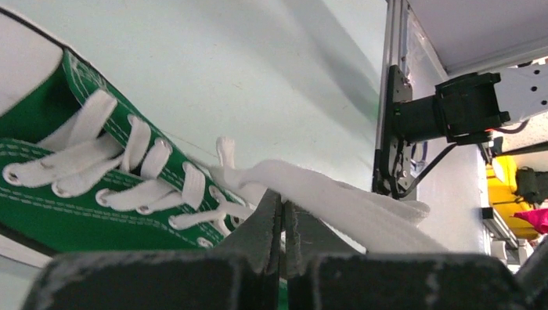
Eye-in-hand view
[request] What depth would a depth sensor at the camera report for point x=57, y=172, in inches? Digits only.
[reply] 6
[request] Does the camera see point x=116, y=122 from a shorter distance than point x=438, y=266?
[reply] No.
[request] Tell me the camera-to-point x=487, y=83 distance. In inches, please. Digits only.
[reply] 15
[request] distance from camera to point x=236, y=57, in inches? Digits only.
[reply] 12
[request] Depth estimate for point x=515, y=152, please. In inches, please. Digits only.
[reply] 144
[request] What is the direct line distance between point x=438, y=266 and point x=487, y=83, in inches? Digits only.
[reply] 17
